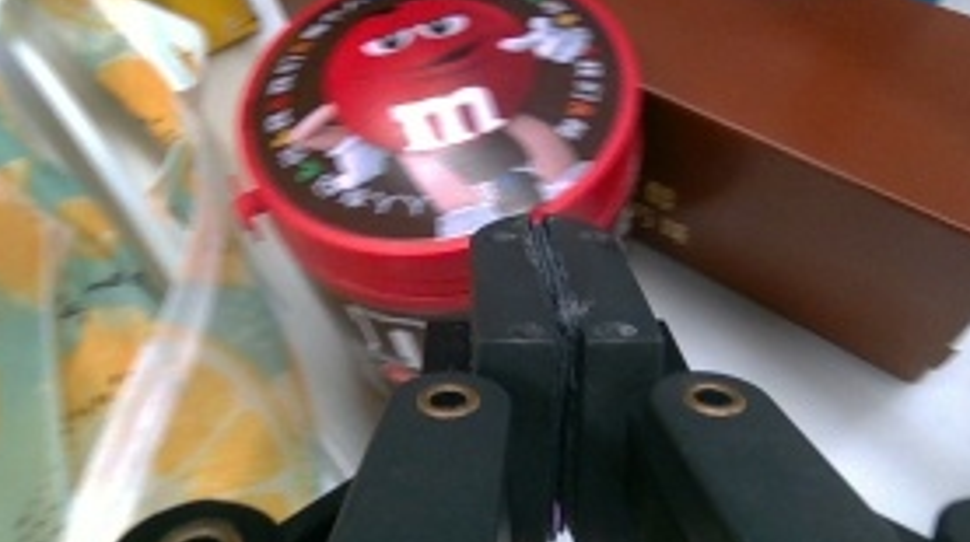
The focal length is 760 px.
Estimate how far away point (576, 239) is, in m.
0.090
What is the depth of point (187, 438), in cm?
10.6
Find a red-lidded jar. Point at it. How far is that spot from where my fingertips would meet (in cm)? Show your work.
Where the fingertips would meet: pixel (552, 302), depth ≈ 11.2 cm
Red-lidded jar: pixel (439, 103), depth ≈ 12.3 cm
Ahead = object depth - fingertip depth = 12.3 - 11.2 = 1.1 cm
Right of the fingertips ≈ -1.7 cm
Down from the fingertips ≈ -3.1 cm
Straight-line distance = √(ahead² + right² + down²) = √(1.1² + (-1.7)² + (-3.1)²) = 3.7 cm
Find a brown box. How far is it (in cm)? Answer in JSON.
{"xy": [873, 127], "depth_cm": 13.2}
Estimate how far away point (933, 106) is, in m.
0.133
